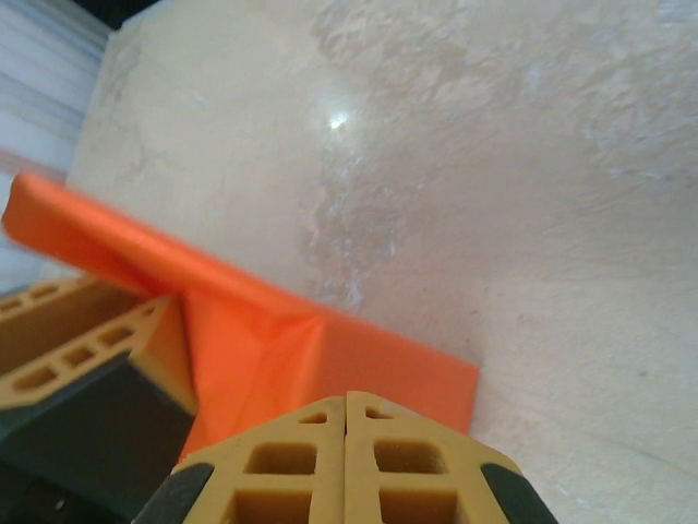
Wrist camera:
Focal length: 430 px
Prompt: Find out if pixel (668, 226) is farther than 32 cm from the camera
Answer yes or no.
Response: No

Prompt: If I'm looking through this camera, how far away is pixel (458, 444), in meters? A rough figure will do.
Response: 0.07 m

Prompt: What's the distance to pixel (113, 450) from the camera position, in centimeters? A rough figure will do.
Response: 12 cm

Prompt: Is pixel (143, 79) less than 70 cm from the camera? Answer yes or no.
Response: Yes

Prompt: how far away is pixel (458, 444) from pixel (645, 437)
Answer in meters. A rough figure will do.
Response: 0.18 m

